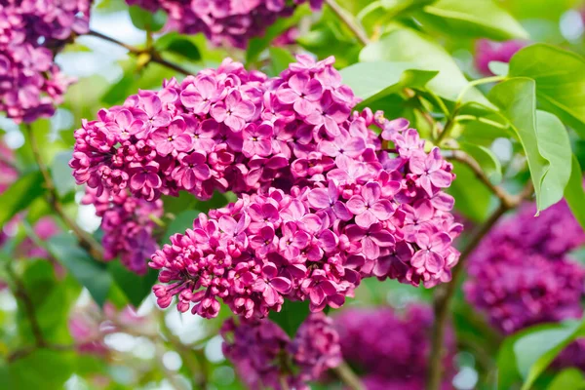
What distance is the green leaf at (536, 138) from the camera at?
46.3 cm

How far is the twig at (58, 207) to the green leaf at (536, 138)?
32.0 cm

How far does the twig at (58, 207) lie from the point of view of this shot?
66.6 cm

